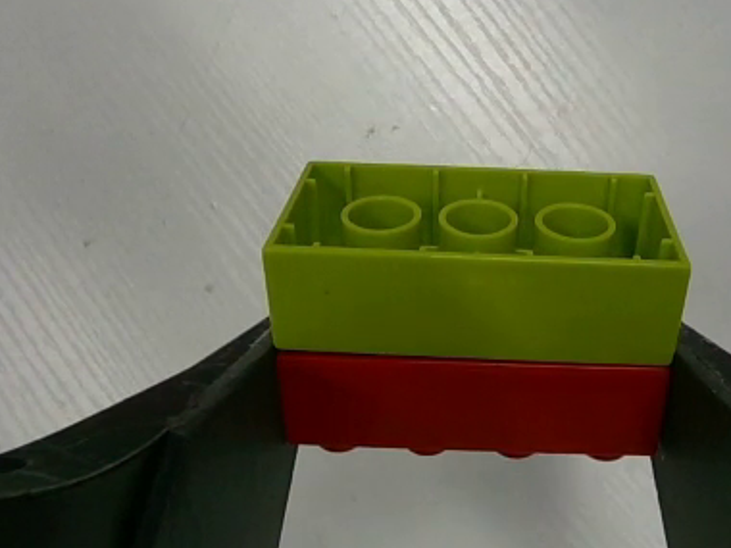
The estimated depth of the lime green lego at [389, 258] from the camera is 11.2 cm.
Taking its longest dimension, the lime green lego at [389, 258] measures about 6.3 cm.
